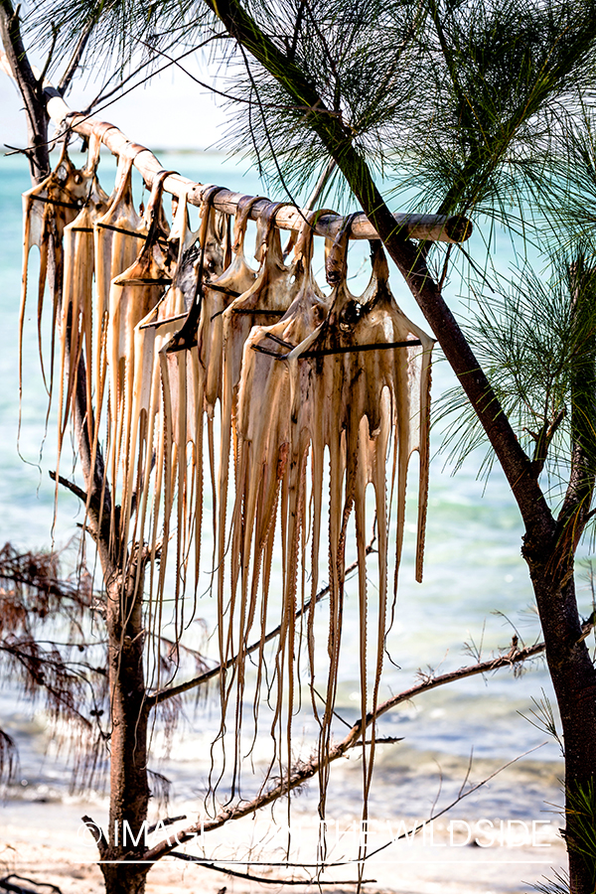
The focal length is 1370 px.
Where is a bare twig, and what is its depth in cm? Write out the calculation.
Position in the image: (342, 748)
Opposite edges: (147, 859), (540, 645)
Span in pixels = √((540 - 147)² + (859 - 645)²) = 447 px
True span ≈ 105.0 cm
Distance = focal length × true span / span in pixels = 1370 × 105.0 / 447 = 321.8 cm
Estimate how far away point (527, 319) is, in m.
2.850
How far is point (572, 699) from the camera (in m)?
2.647
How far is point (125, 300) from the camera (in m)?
2.635
